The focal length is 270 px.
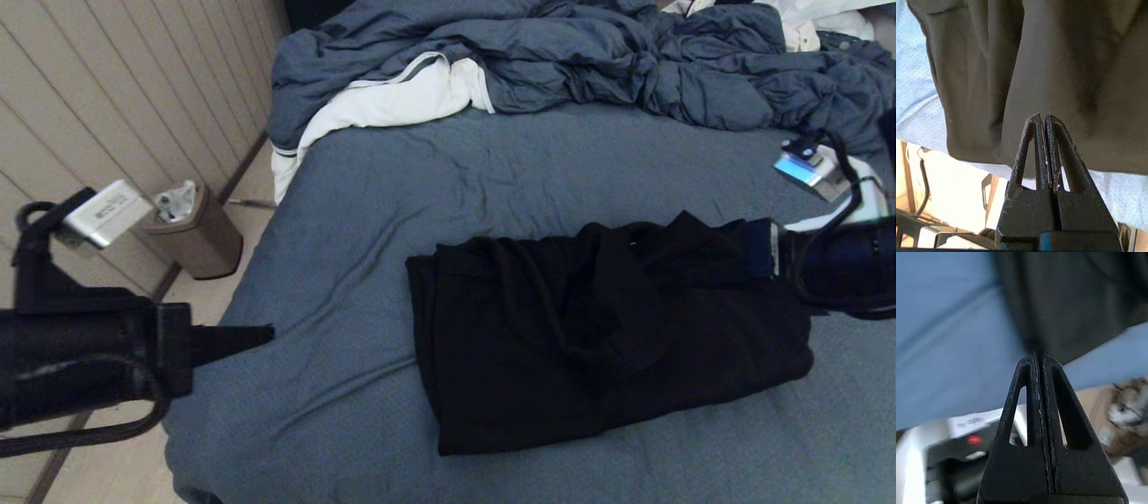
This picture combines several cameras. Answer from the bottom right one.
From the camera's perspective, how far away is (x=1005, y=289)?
0.35 m

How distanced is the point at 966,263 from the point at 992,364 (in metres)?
0.13

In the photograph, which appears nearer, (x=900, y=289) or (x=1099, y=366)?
(x=900, y=289)

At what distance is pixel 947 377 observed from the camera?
34.1cm

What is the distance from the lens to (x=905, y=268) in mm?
292

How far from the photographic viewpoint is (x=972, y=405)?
369 millimetres

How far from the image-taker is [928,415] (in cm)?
34.0

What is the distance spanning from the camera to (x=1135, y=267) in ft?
1.23

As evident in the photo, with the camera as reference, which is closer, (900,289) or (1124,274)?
(900,289)

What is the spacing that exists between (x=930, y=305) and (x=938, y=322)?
0.02 metres

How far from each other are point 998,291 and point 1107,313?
0.606ft

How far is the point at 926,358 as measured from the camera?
0.32 m

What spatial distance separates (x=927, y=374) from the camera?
0.33 m

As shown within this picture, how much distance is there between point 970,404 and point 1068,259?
0.24 m

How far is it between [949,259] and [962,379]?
5.83 inches

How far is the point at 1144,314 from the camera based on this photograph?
480 mm

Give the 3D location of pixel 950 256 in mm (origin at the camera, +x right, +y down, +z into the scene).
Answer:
(-85, -144, 316)

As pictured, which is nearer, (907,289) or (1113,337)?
(907,289)

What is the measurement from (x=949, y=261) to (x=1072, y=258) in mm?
174

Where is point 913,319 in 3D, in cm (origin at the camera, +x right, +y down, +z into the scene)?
(-12.4, -6.7, 30.4)

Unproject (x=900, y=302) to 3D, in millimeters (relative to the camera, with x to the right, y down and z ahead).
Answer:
(-134, -83, 294)
